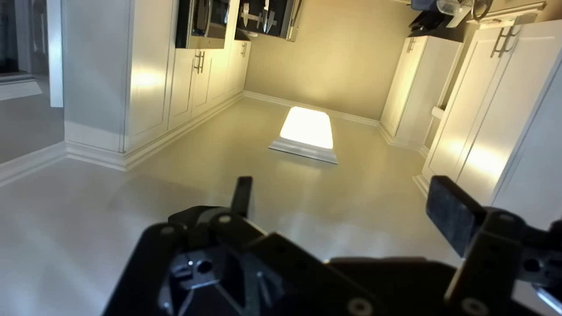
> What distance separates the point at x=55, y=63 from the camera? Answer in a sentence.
The point at x=55, y=63 sits 125.7 cm from the camera.
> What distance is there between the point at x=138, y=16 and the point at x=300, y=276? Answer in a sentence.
The 3D distance between the point at x=138, y=16 and the point at x=300, y=276 comes to 168.4 cm.
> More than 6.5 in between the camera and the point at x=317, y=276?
no
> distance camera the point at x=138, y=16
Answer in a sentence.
The depth of the point at x=138, y=16 is 147.3 cm.
